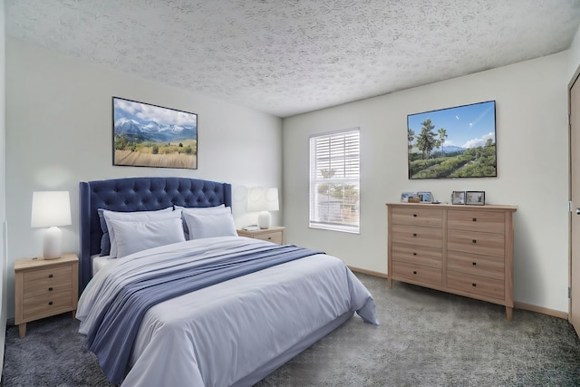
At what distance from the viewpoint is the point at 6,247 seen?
98.6 inches

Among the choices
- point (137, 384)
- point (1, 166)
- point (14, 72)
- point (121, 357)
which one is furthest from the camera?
point (14, 72)

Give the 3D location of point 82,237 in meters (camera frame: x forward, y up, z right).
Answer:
(2.88, -0.45, -2.10)

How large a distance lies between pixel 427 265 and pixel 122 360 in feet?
9.81

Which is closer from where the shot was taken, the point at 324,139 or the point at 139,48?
the point at 139,48

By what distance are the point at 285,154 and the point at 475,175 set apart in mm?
3016

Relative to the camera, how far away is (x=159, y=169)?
11.8 feet

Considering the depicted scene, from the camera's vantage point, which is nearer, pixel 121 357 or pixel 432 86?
pixel 121 357

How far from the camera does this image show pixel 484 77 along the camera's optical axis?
3.17m

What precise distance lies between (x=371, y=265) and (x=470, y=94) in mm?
2503

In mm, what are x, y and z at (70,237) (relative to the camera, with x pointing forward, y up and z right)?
(2928, -448, -2262)

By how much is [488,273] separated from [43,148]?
4.51 metres

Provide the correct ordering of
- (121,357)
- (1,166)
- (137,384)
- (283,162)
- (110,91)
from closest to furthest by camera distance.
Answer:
1. (137,384)
2. (121,357)
3. (1,166)
4. (110,91)
5. (283,162)

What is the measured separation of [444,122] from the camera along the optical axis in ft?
11.3

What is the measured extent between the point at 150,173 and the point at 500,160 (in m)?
4.03

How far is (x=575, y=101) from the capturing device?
96.7 inches

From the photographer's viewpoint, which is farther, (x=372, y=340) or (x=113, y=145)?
(x=113, y=145)

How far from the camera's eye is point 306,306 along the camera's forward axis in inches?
82.7

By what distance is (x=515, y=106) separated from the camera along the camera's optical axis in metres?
2.99

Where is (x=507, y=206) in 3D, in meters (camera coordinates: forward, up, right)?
(2.98, -0.13, 2.27)

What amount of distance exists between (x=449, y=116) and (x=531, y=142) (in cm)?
85

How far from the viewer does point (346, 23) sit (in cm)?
226

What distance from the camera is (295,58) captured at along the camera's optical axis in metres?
2.87
